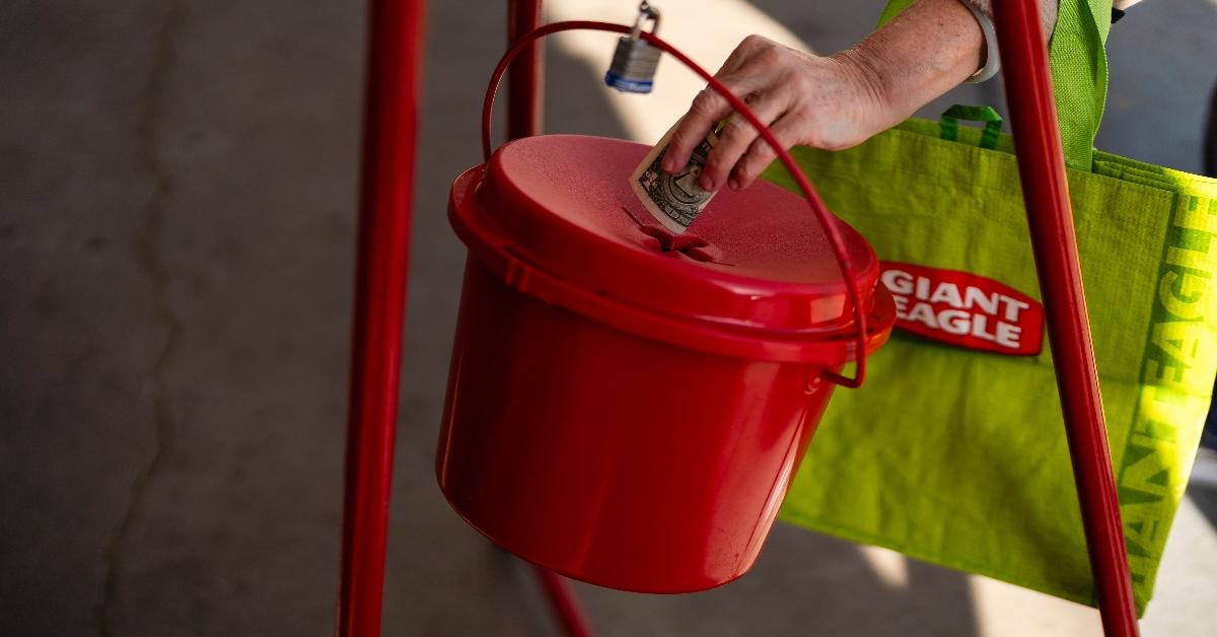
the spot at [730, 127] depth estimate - 0.99 metres
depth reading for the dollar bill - 1.05 metres
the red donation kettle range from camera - 0.98 metres
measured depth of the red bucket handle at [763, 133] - 0.95 metres
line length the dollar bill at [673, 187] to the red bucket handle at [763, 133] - 0.11 metres
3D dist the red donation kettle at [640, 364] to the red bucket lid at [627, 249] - 0.07 metres
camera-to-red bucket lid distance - 0.96 metres
